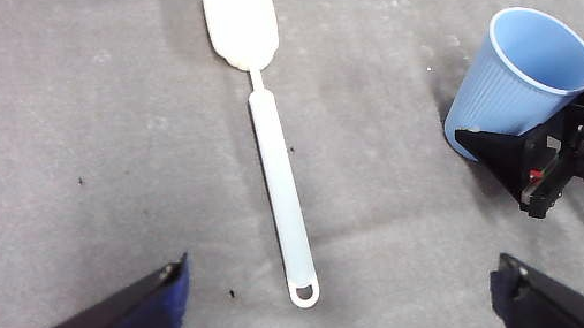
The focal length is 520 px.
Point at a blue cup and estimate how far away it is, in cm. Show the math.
Position in the image: (532, 66)
Edges: (445, 125), (571, 28)
Span in the image = √((571 − 445)² + (125 − 28)²) = 159 px
True span ≈ 11.9 cm
Distance from the camera = focal length × true span / span in the image = 520 × 11.9 / 159 = 38.9 cm
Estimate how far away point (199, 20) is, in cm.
45.5
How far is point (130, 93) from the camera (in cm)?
39.3
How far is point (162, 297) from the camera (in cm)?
11.3
